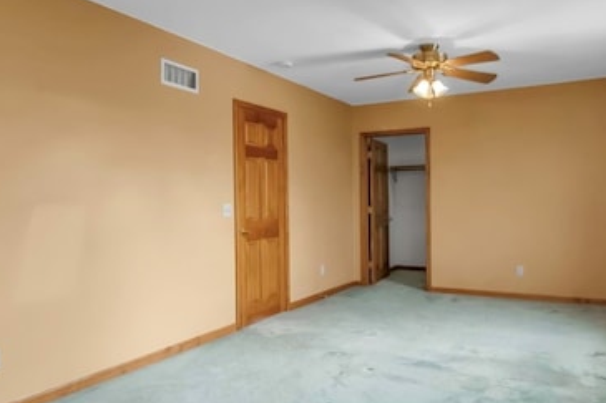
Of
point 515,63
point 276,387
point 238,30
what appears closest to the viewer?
point 276,387

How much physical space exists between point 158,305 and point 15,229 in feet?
4.15

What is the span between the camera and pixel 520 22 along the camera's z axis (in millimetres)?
3753

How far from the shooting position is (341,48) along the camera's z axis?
4366mm

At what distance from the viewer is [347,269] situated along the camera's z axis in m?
6.73

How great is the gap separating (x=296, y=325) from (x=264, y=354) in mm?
888

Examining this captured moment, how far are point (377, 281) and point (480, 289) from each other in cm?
153

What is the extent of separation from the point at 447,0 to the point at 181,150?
2.27m

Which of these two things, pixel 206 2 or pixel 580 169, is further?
pixel 580 169

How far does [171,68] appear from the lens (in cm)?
405

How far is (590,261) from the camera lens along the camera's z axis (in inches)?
220

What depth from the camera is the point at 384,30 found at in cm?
390

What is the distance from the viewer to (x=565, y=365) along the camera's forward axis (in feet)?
11.5

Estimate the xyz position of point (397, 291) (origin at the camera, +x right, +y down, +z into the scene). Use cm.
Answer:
(123, 116, 649)

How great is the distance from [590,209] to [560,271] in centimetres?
76

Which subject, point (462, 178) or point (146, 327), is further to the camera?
point (462, 178)

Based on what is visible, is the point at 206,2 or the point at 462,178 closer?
the point at 206,2

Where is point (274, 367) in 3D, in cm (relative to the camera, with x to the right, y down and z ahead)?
(-20, 119, 360)

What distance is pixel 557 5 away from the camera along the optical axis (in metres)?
3.43

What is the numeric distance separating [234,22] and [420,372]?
285 cm

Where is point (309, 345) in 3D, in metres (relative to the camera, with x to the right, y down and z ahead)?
(0.06, 1.19, 4.12)

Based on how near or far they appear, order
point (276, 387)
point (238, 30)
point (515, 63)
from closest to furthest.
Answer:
point (276, 387), point (238, 30), point (515, 63)

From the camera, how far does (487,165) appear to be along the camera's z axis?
6108 mm
